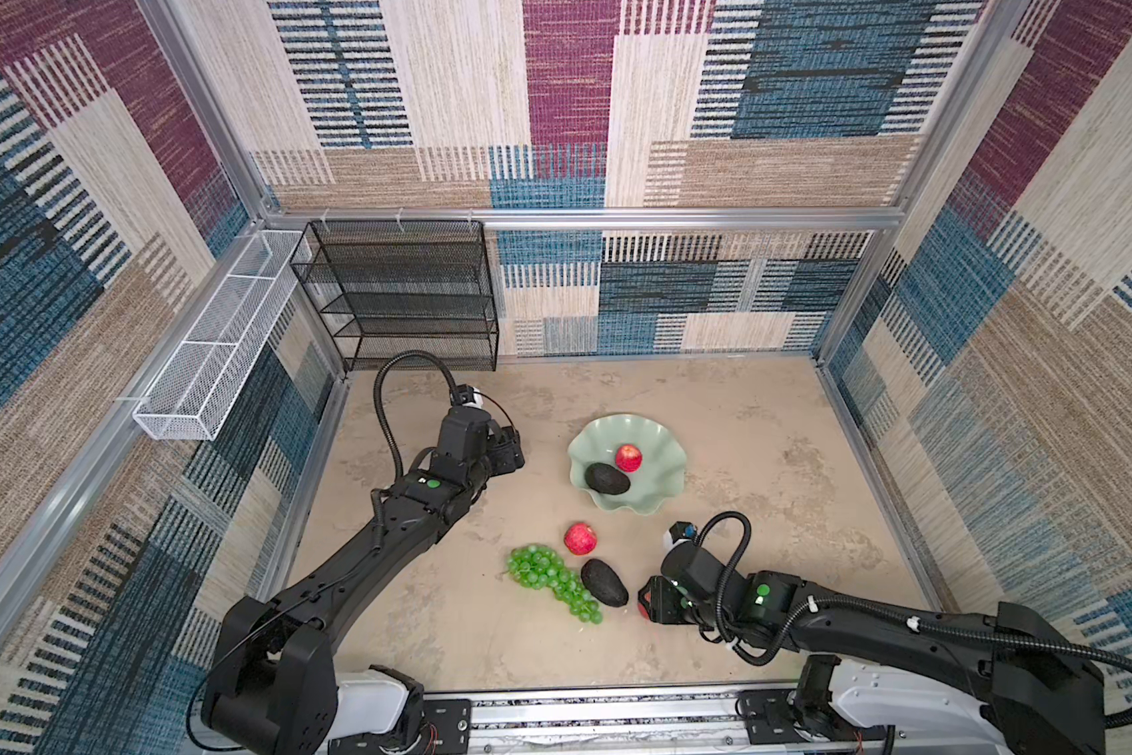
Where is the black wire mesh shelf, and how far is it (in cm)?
(390, 294), 112.1 cm
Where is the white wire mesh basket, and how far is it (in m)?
(189, 399), 0.713 m
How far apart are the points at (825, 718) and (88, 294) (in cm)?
105.6
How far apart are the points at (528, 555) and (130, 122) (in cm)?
84.9
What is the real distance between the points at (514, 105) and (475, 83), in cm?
6.6
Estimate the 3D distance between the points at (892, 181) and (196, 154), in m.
1.20
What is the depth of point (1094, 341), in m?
0.63
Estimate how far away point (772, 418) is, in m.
1.12
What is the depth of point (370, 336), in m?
1.19
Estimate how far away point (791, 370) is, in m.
1.22
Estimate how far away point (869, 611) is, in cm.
52.2
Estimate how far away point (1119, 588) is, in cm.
61.0
